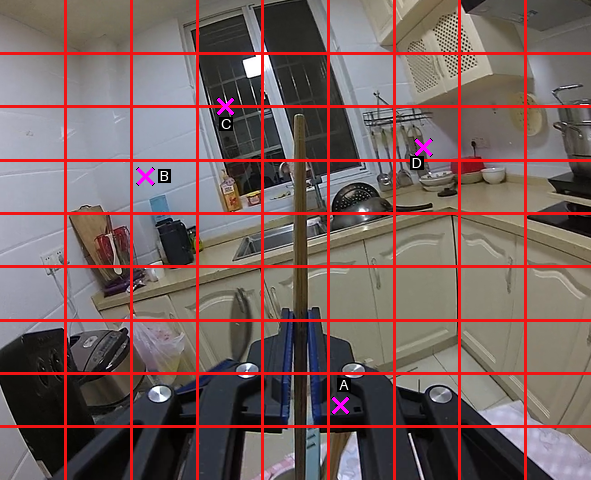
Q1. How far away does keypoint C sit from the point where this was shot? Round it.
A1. 1.6 metres

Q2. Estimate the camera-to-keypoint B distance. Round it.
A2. 1.5 metres

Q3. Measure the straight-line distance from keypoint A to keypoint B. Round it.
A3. 1.8 metres

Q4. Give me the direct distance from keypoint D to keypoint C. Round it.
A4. 1.3 metres

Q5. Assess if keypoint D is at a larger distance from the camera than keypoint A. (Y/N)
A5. Y

